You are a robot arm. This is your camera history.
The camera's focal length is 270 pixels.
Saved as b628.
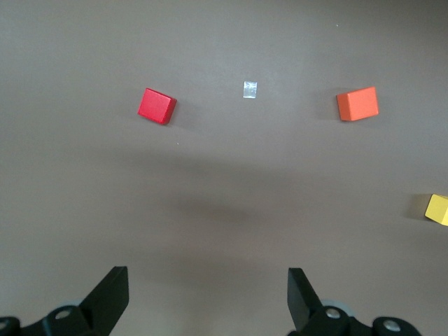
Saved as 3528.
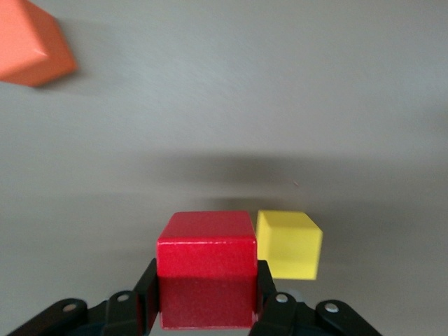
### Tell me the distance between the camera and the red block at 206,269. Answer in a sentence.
That's 13.6 cm.

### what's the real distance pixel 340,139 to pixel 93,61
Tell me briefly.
roughly 25.0 cm

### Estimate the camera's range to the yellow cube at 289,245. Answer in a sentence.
I'd say 24.2 cm.

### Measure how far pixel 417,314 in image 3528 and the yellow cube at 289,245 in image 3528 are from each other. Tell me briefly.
~21.3 cm

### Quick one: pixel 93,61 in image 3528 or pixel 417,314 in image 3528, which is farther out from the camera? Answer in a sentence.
That's pixel 417,314 in image 3528.

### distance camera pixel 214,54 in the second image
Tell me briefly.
Estimated at 25.6 cm.

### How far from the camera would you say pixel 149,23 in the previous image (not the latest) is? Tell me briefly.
Looks like 48.6 cm.

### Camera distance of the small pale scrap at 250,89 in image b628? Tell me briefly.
Around 51.1 cm.

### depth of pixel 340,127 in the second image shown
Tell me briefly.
About 27.4 cm from the camera.

